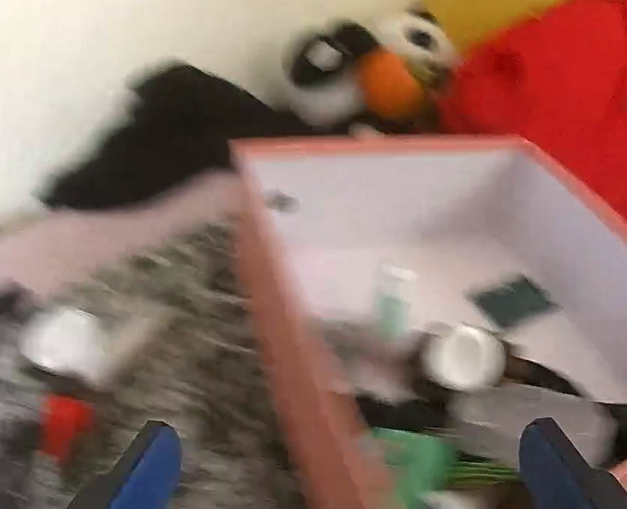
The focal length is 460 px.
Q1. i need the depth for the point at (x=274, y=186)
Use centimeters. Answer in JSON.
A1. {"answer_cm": 40.3}

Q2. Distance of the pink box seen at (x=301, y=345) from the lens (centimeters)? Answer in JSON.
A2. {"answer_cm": 23.7}

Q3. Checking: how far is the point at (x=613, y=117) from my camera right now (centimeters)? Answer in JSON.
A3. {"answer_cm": 50.8}

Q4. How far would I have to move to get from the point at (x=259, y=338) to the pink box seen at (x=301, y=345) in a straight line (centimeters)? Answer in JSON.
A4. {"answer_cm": 15.9}

